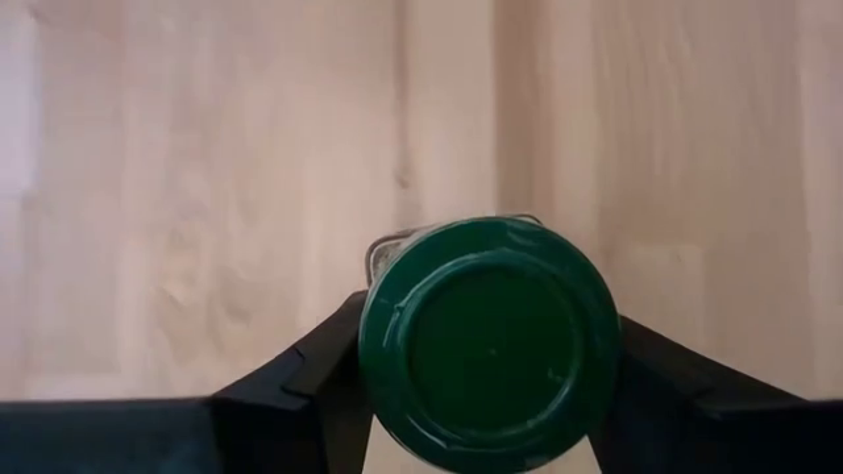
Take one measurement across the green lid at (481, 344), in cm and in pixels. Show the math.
True span ≈ 4.4 cm
Edge pixels: (360, 344), (619, 344)
Span in pixels = 619 - 360 = 259 px
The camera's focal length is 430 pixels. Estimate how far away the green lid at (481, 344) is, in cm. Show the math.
Distance from the camera = focal length × true span / span in pixels = 430 × 4.4 / 259 = 7.3 cm
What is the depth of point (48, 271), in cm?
21.1
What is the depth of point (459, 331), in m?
0.07
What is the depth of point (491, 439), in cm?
7.2
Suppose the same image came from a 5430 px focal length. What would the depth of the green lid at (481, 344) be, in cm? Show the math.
Distance from the camera = focal length × true span / span in pixels = 5430 × 4.4 / 259 = 92.2 cm
